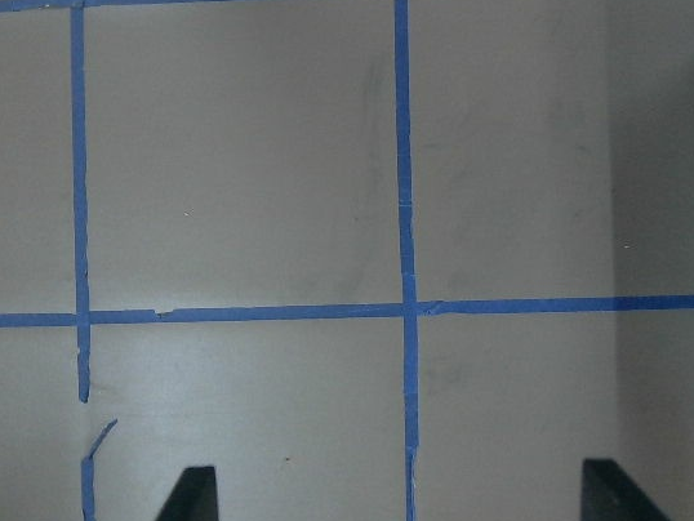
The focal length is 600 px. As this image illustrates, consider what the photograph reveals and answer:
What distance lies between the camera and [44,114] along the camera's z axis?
1.497 feet

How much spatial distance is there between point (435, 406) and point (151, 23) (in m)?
0.360

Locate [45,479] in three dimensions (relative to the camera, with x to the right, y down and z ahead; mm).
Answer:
(-232, 169, 463)

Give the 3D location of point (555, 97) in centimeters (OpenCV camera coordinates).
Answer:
(15.4, -12.1, 43.7)

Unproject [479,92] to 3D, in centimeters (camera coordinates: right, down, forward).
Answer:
(9.8, -12.5, 44.0)

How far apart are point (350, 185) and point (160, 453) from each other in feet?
0.822

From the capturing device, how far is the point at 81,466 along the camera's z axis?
18.17 inches

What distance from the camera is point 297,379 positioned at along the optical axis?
452 mm

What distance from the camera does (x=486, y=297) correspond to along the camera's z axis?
0.444m

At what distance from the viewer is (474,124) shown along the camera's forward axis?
0.441 m

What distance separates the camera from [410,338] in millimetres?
447

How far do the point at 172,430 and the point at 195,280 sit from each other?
11.6 centimetres

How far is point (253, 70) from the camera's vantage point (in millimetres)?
448

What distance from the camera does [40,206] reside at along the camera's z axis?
1.503 feet

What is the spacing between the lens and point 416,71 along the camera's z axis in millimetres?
442

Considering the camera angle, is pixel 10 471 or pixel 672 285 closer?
pixel 672 285

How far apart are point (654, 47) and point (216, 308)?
0.380 meters

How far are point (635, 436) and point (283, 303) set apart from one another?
0.280m

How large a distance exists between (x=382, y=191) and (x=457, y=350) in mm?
131
